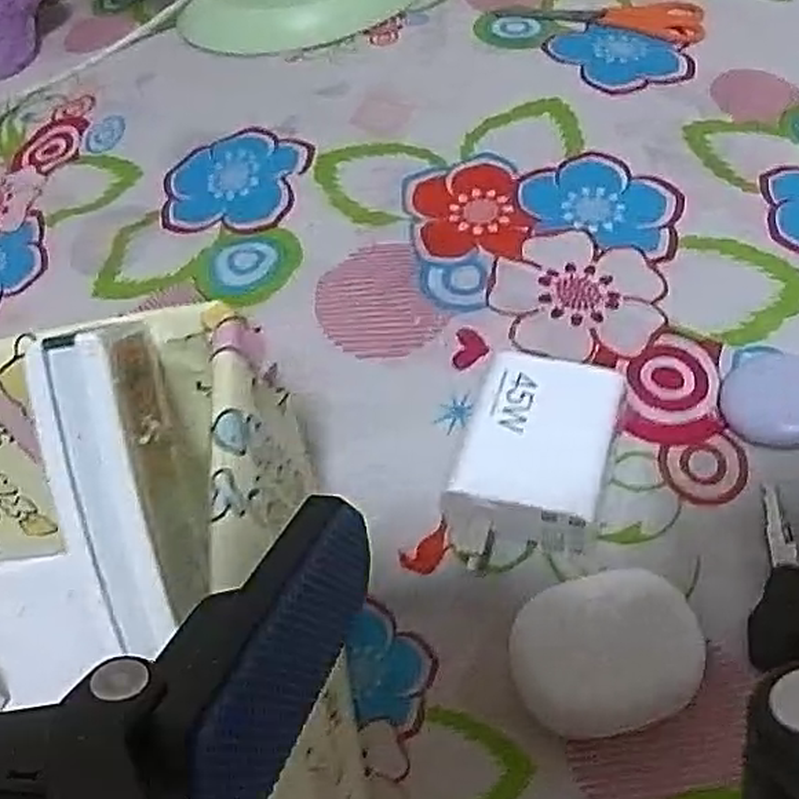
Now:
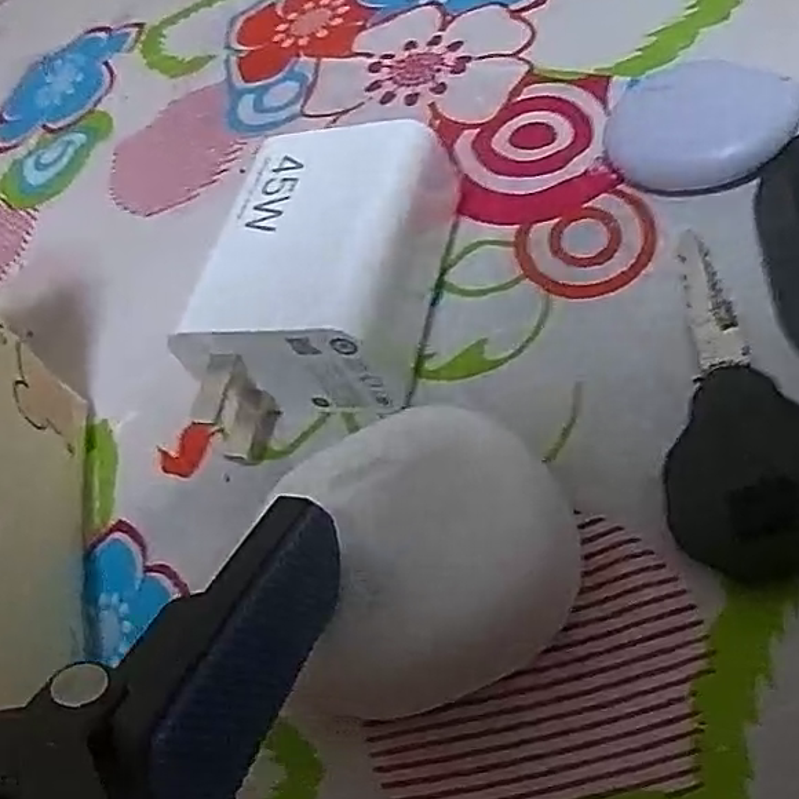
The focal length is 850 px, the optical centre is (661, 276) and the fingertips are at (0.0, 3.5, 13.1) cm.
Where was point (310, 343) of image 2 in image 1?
[555, 518]
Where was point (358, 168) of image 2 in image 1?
[579, 402]
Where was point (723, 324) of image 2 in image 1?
[786, 539]
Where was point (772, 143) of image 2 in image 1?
out of view
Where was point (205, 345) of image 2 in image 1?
[477, 503]
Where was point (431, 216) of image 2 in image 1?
[611, 434]
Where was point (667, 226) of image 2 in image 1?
[754, 465]
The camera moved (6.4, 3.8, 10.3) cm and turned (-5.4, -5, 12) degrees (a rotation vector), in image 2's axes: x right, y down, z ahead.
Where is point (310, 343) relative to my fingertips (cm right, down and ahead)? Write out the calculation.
In image 1: (555, 518)
Lens distortion: large, but it mostly cancels out here
Without the rotation = (555, 518) rotated by (5.4, 5, -12) degrees = (674, 442)
Parallax in x = 674 - 310 = 364 px
Pixels from centre = 674 - 661 = 13 px
Depth = (focal length × move right - pixels from centre × move ahead) / parallax = (850 × 6.4 - 13 × 10.3) / 364 = (5440 - 133.9) / 364 = 5306.1 / 364 = 14.6 cm
Right of the camera ≈ -6.4 cm
Down from the camera ≈ 1.2 cm
Offset = (right, down, depth) - fingertips = (-6.4, 1.2, 14.6) - (0.0, 3.5, 13.1) = (-6.4, -2.3, 1.5) cm
Between the fingers? no
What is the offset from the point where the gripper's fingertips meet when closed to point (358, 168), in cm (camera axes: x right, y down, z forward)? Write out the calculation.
In image 1: (579, 402)
Lens distortion: large, but it mostly cancels out here
Without the rotation = (579, 402) rotated by (5.4, 5, -12) degrees = (673, 328)
Parallax in x = 673 - 358 = 315 px
Pixels from centre = 673 - 661 = 12 px
Depth = (focal length × move right - pixels from centre × move ahead) / parallax = (850 × 6.4 - 12 × 10.3) / 315 = (5440 - 123.6) / 315 = 5316.4 / 315 = 16.9 cm
Right of the camera ≈ -6.3 cm
Down from the camera ≈ -2.3 cm
Offset = (right, down, depth) - fingertips = (-6.3, -2.3, 16.9) - (0.0, 3.5, 13.1) = (-6.3, -5.8, 3.8) cm
Between the fingers? no
